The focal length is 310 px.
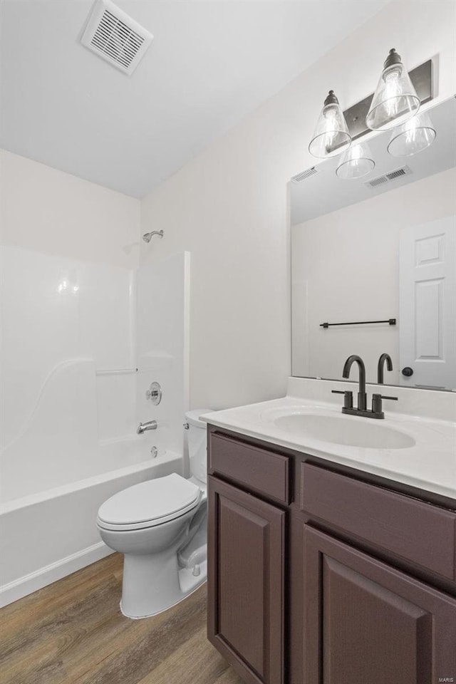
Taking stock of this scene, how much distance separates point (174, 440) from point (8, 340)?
1.26m

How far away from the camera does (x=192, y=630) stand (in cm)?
128

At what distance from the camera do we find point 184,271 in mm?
2100

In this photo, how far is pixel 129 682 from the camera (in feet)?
3.54

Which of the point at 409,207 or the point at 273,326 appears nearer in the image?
the point at 409,207

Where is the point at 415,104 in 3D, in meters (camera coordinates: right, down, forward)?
(0.64, -0.81, 1.06)

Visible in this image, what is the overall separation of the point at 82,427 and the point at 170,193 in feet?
6.08

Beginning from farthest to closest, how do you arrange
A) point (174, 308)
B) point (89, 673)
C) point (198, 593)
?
point (174, 308) > point (198, 593) > point (89, 673)

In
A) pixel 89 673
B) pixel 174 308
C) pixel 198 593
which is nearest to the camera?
pixel 89 673

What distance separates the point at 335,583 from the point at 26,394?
2075 millimetres

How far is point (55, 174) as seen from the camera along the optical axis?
88.8 inches

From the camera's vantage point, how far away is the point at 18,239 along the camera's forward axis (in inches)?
83.0

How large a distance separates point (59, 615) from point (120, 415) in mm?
1270

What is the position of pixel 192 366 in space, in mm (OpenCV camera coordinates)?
(-241, 165, 2092)

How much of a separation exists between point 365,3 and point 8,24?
1.43 m

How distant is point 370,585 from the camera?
0.67 meters

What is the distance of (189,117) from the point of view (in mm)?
1787

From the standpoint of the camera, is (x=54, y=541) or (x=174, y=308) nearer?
(x=54, y=541)

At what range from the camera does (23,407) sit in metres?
2.04

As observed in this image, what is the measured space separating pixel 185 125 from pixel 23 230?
1.29 m

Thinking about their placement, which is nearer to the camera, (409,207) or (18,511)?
(409,207)

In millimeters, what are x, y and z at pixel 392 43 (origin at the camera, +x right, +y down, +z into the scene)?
(630, -1147, 1196)

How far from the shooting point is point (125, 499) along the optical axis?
4.80 feet
